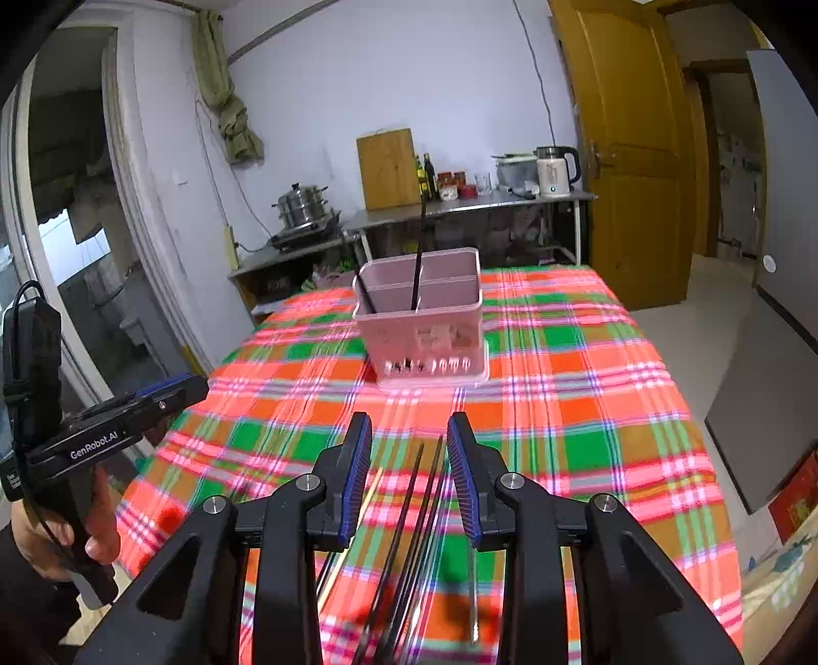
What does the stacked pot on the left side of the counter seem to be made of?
It seems to be made of shiny, silvery metal.
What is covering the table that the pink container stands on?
It is covered with a plaid cloth in red, orange, green and white.
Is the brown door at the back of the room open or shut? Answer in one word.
Open
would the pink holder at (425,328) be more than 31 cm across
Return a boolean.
False
